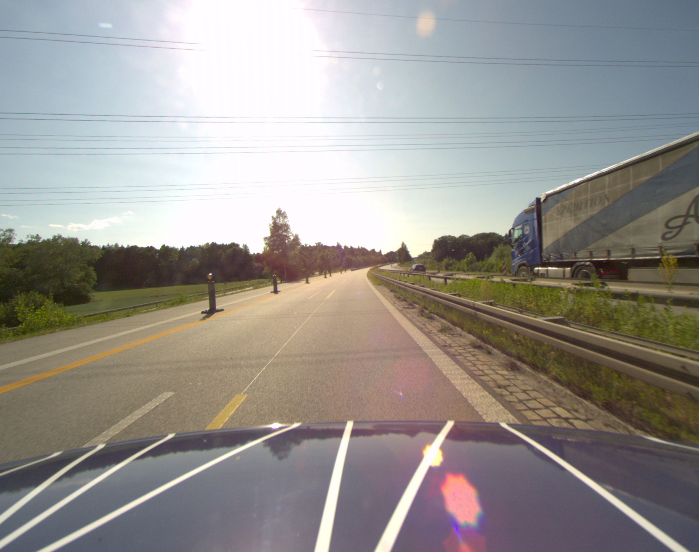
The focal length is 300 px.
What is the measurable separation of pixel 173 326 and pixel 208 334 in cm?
237

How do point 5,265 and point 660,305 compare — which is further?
point 5,265

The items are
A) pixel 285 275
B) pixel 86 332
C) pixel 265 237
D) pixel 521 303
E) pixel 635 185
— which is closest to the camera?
pixel 521 303

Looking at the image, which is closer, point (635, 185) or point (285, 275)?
point (635, 185)

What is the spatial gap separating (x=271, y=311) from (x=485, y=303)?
8251 mm

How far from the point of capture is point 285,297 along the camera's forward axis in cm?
1787

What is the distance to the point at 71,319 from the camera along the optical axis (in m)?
12.3

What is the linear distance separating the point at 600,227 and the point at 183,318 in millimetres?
14488

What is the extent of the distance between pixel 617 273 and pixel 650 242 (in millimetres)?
1375

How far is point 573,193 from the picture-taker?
11183 millimetres

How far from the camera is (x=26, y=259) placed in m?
75.3

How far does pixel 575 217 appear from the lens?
10.8 metres

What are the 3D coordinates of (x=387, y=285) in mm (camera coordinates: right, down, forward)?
(2851, 681, 22481)

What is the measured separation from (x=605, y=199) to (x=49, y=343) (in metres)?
16.3

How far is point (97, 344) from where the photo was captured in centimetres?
729

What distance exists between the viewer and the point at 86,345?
289 inches

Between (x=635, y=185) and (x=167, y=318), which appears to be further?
(x=167, y=318)

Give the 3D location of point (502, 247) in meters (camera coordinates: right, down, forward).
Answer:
(23.81, -4.46, 45.99)

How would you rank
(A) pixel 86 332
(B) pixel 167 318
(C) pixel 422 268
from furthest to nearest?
(C) pixel 422 268
(B) pixel 167 318
(A) pixel 86 332

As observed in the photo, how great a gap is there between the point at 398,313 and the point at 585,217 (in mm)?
7074

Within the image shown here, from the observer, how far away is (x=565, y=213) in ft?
36.3

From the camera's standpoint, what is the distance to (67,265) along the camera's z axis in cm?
7211

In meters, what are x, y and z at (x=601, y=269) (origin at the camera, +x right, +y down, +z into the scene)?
(8.49, -0.21, 9.99)
